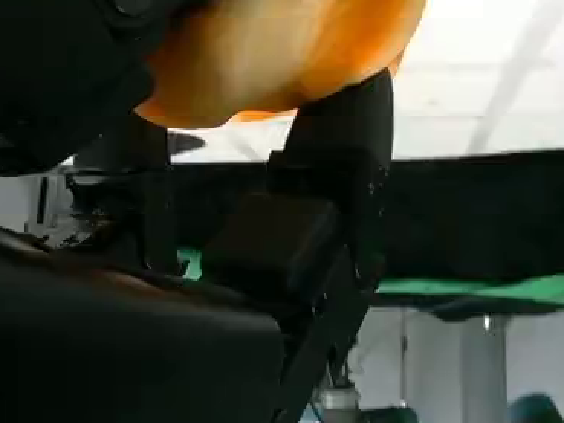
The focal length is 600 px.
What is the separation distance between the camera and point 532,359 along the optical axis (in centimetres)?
162.8

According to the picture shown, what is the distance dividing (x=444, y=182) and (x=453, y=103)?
455 mm

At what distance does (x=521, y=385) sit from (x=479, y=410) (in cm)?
16.8

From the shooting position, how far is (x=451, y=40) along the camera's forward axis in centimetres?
26.0

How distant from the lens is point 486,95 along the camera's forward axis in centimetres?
33.4

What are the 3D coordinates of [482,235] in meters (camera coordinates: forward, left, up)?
(0.783, -0.261, -0.031)

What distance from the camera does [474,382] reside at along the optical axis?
1550 millimetres

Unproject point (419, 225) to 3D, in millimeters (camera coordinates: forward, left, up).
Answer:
(788, -180, -17)

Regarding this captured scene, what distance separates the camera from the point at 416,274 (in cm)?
79.0

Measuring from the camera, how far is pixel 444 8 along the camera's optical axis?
9.08 inches

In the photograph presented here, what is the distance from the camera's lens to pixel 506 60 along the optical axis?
28.3 cm

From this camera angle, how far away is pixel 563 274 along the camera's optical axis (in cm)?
77.1

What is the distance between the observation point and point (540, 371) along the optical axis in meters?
1.62

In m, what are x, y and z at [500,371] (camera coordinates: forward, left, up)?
(1.570, -0.565, -0.414)

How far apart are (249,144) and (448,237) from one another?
44.0cm
